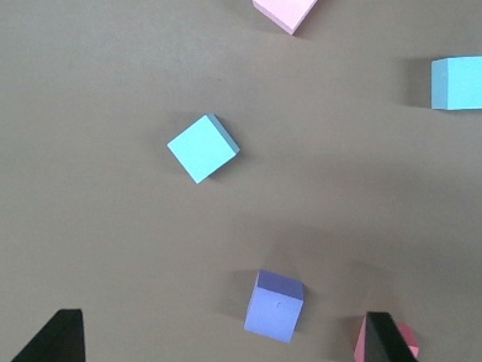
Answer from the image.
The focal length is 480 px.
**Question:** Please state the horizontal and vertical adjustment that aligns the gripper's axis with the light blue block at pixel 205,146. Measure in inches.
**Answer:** 1.9 left; 1.6 up

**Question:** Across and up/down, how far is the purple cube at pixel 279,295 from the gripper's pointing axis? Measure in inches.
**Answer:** 1.6 right; 5.7 down

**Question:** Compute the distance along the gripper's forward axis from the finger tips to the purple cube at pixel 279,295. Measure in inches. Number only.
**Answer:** 16.4

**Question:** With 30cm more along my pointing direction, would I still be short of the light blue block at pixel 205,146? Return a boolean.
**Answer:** True

